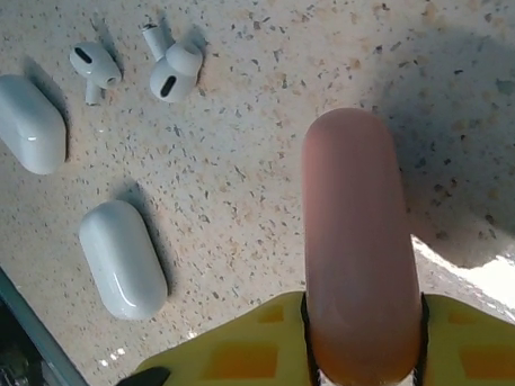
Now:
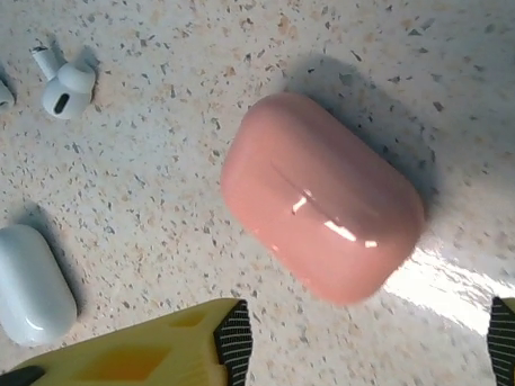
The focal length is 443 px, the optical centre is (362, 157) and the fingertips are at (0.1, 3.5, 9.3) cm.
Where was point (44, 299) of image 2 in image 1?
[139, 280]
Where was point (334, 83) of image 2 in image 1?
[487, 90]
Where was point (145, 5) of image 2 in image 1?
out of view
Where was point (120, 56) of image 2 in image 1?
[229, 38]
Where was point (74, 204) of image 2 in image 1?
[172, 187]
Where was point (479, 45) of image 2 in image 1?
out of view
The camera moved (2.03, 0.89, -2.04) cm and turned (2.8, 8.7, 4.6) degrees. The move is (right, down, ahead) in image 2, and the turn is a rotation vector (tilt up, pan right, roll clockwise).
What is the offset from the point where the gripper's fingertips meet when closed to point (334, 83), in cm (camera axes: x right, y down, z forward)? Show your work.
Same point in image 1: (487, 90)
Lens distortion: small
Without the rotation = (487, 90) rotated by (-2.8, -8.7, -4.6) degrees = (412, 107)
Disparity in x = 412 - 334 = 78 px
Pixels from centre = 412 - 362 = 50 px
Depth = (focal length * move right - pixels from centre * move ahead) / disparity = (443 * 2.03 - 50 * (-2.04)) / 78 = (899.29 - (-102)) / 78 = 1001.29 / 78 = 12.8 cm
Right of the camera = (x - centre x) * depth / focal length = (334 - 362) * 12.8 / 443 = -0.8 cm
Down from the camera = (y - centre y) * depth / focal length = (83 - 157) * 12.8 / 443 = -2.1 cm
Offset = (right, down, depth) - fingertips = (-0.8, -2.1, 12.8) - (0.1, 3.5, 9.3) = (-0.9, -5.6, 3.5) cm
Between the fingers? no
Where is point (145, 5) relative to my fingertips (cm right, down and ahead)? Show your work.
Same point in image 1: out of view, so can't triangulate
Estimated depth: about 15.3 cm
Right of the camera = (x - centre x) * depth / focal length = (145 - 362) * 15.3 / 443 = -7.5 cm
Down from the camera = (y - centre y) * depth / focal length = (5 - 157) * 15.3 / 443 = -5.2 cm
Offset = (right, down, depth) - fingertips = (-7.5, -5.2, 15.3) - (0.1, 3.5, 9.3) = (-7.6, -8.7, 6.0) cm
Between the fingers? no
